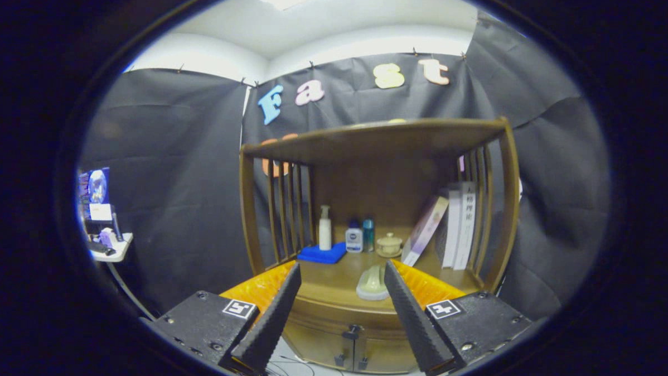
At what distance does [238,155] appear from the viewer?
1232 mm

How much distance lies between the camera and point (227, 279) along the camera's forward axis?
94.2 cm

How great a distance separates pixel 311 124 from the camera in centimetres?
108.5

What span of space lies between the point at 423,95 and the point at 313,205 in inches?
35.26

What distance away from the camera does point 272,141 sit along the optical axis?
36.3 centimetres

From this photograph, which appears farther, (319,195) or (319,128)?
(319,128)

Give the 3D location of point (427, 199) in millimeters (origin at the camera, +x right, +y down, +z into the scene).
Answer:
(313, 45, 545)

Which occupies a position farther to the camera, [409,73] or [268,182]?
[409,73]

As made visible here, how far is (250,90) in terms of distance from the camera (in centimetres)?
134.6

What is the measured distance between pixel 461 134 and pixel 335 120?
2.878 ft

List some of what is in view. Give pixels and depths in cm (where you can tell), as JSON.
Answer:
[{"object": "brown wooden cabinet", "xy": [375, 157]}, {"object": "lidded cup", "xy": [389, 245], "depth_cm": 51.9}, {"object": "small dark knob", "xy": [353, 329]}, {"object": "blue cloth", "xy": [322, 252], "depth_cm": 55.6}, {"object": "screen", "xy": [99, 212]}, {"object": "white pump bottle", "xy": [324, 228], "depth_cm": 63.7}]

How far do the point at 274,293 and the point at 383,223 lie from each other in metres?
0.57

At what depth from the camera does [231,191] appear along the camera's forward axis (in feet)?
3.75

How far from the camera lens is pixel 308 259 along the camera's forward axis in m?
0.54

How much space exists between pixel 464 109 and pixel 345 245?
3.280ft

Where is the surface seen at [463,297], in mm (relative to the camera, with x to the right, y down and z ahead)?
(68, 68, 58)

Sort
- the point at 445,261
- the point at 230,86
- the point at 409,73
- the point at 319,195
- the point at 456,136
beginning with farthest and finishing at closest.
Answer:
the point at 230,86, the point at 409,73, the point at 319,195, the point at 445,261, the point at 456,136

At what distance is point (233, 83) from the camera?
1.17 meters
